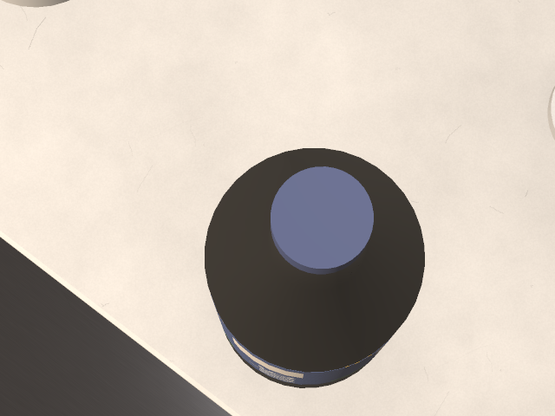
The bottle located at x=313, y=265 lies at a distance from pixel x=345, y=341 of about 10.3 cm.
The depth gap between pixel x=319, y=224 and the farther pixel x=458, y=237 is 30.2 cm.
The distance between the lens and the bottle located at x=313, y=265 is 61.8 cm.
